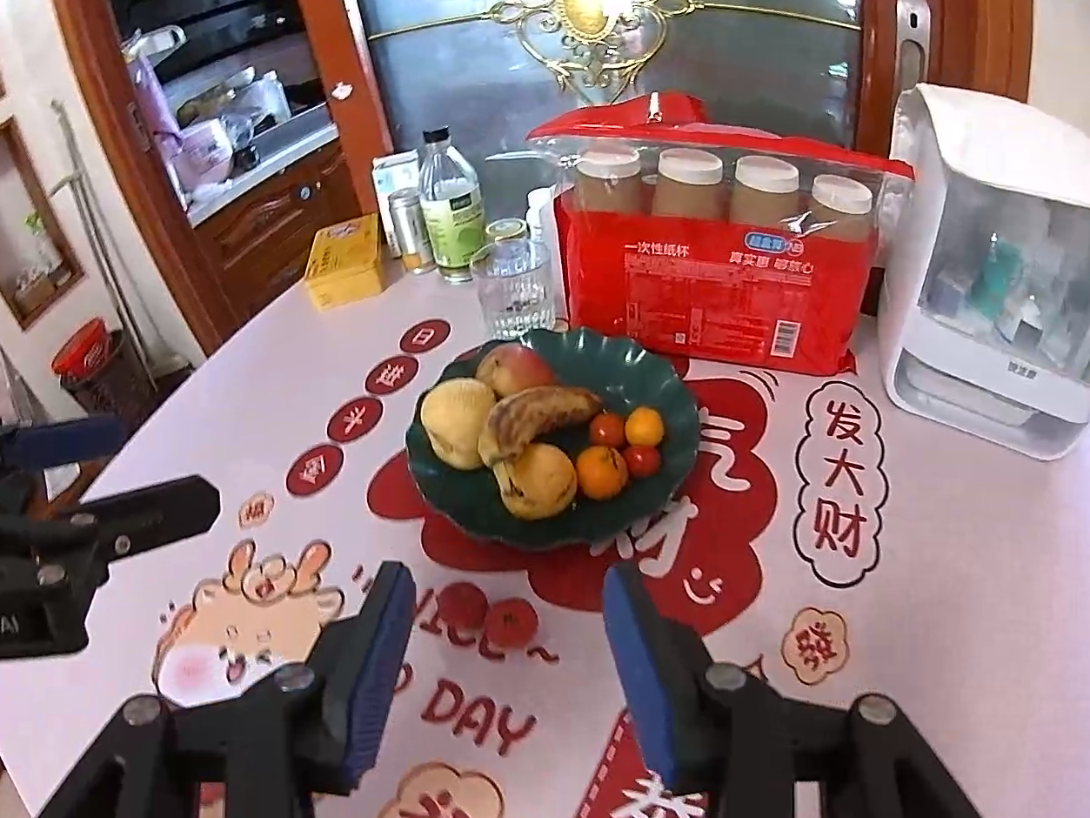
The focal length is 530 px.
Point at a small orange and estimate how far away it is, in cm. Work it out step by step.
Location: (599, 463)
Edges: (601, 445), (601, 499)
Size in pixels = 499 - 445 = 54 px
Real size ≈ 3.9 cm
Depth = focal length · real size / size in pixels = 530 · 3.9 / 54 = 38.3 cm
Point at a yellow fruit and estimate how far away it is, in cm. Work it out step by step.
Location: (537, 483)
Edges: (526, 447), (549, 516)
Size in pixels = √((549 - 526)² + (516 - 447)²) = 73 px
Real size ≈ 5.0 cm
Depth = focal length · real size / size in pixels = 530 · 5.0 / 73 = 36.3 cm
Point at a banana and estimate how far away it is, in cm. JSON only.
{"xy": [517, 420], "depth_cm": 36.2}
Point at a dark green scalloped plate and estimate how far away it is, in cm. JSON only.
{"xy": [618, 369], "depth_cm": 47.3}
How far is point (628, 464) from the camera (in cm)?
39.0
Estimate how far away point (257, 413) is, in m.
0.537
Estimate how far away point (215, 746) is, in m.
0.060
